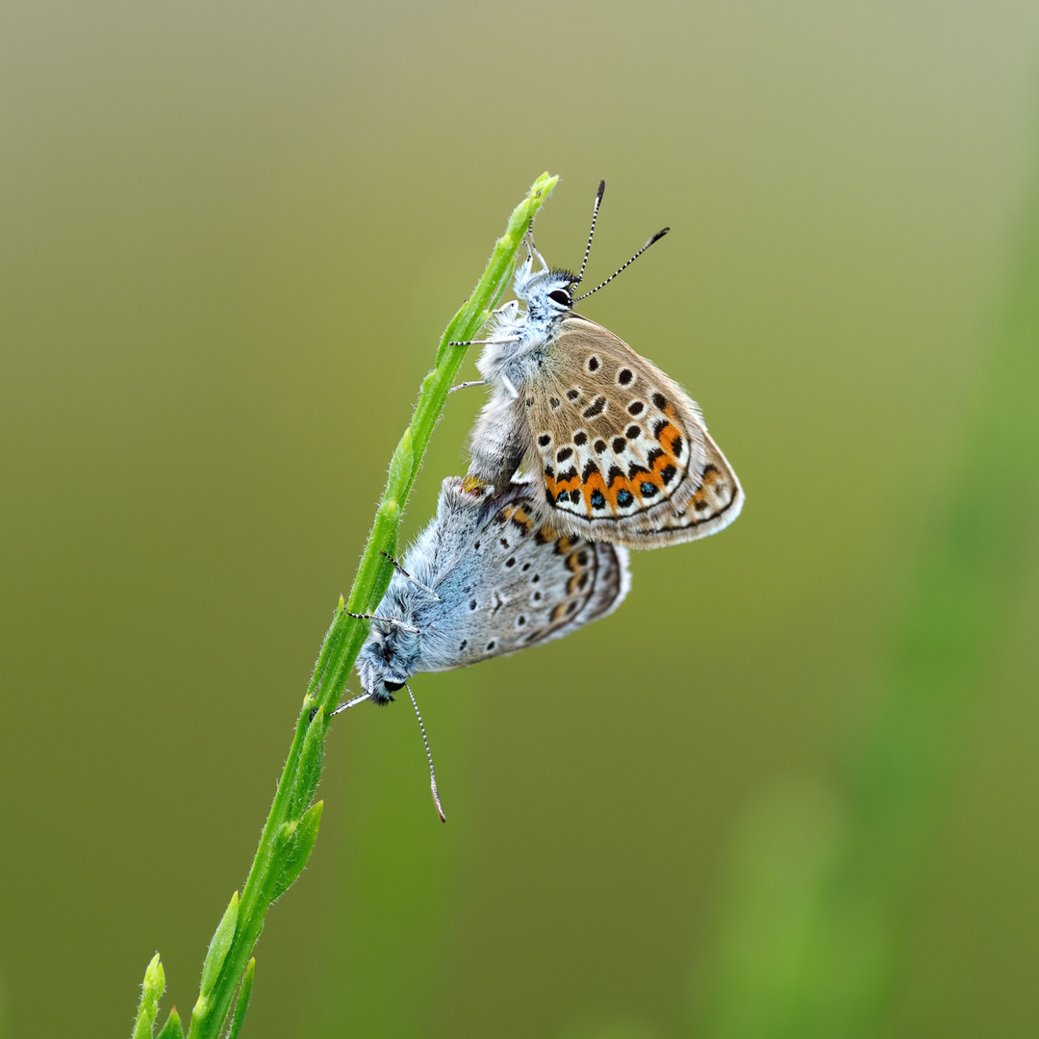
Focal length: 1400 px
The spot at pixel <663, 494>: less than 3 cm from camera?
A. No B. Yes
A
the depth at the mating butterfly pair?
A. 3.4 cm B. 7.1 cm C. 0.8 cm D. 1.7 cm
B
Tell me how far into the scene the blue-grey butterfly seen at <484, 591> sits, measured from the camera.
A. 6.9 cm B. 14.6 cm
A
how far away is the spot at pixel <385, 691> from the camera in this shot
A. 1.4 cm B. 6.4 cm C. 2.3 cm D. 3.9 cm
B
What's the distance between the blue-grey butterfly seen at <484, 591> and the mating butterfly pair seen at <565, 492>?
0.7 cm.
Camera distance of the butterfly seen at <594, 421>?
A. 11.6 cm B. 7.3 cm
B
